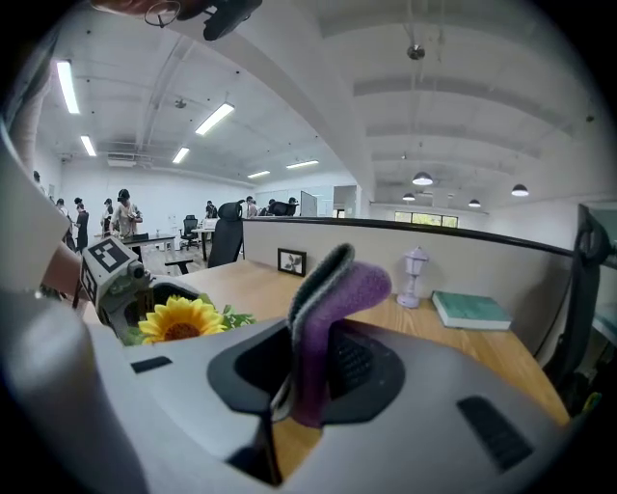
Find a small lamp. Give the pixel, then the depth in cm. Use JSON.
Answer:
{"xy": [414, 274], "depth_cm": 38.1}

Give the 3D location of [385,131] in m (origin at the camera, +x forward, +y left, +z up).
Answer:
(2.850, -1.936, 2.840)

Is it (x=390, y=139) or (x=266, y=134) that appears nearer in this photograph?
(x=390, y=139)

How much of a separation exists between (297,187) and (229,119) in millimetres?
3223

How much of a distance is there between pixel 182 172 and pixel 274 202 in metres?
5.345

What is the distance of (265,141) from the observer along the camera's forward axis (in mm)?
3828

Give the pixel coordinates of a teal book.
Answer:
[471,310]

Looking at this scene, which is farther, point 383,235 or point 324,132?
point 324,132

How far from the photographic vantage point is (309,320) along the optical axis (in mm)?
78

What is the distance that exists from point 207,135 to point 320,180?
12.959 feet

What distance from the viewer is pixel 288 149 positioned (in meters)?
4.325

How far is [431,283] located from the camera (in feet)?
1.331

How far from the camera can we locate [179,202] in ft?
13.382

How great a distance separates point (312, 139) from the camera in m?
3.798

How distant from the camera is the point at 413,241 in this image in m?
0.428

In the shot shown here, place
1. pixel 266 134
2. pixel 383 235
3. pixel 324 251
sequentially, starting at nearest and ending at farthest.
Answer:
pixel 383 235 → pixel 324 251 → pixel 266 134

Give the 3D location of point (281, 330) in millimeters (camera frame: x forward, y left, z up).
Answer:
(77, 16, -50)

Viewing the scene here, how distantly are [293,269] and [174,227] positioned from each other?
5.672 meters

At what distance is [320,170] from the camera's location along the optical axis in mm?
4945
